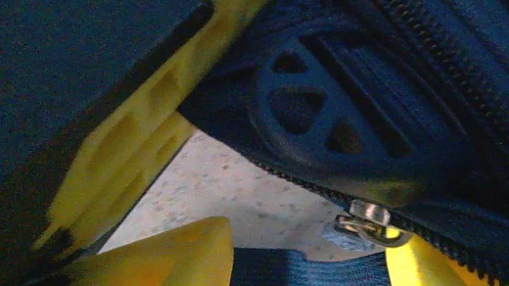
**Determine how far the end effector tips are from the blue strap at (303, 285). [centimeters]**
6.2

